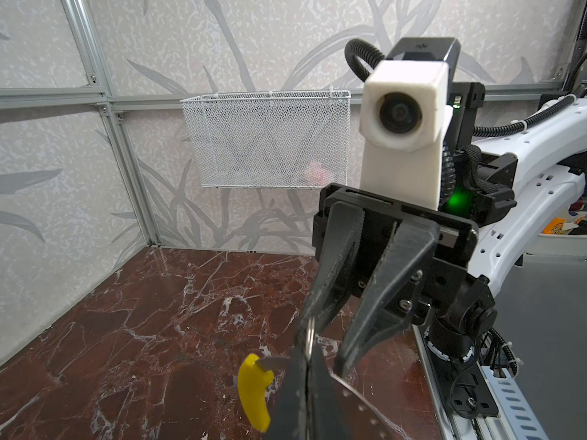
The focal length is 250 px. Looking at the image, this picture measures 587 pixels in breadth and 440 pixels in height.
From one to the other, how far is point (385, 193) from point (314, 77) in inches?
18.94

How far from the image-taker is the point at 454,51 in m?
0.108

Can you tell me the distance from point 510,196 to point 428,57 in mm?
202

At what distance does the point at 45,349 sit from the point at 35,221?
23.6 cm

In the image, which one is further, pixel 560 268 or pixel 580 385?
pixel 560 268

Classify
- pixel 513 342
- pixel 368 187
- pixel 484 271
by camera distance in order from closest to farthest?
pixel 368 187
pixel 484 271
pixel 513 342

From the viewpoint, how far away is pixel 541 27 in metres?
0.448

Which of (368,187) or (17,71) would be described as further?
(17,71)

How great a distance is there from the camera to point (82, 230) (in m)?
0.626

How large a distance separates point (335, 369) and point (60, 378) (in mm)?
542

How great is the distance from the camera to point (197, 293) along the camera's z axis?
57.9 centimetres

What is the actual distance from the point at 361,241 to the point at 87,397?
0.487 m

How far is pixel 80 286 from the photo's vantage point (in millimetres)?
613

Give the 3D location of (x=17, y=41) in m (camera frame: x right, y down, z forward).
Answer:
(-0.511, -0.312, 0.494)

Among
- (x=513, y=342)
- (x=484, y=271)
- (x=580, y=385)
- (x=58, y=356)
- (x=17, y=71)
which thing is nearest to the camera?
(x=484, y=271)

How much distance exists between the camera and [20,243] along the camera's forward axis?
0.514 metres

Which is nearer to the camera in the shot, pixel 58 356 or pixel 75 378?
pixel 75 378

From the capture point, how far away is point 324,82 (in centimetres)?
55.7

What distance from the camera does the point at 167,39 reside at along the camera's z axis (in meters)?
0.584

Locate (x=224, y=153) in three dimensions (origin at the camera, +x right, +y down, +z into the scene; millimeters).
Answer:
(-171, -158, 641)

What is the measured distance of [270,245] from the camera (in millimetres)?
780

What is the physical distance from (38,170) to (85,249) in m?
0.187

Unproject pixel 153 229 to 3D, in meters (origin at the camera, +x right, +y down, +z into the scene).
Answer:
(-0.436, 0.028, 0.809)
